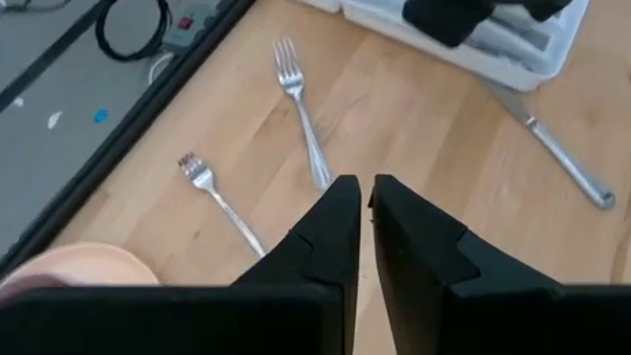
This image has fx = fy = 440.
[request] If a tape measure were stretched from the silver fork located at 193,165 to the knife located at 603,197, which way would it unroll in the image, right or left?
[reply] right
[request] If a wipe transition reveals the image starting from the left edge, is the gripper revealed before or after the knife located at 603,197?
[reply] before
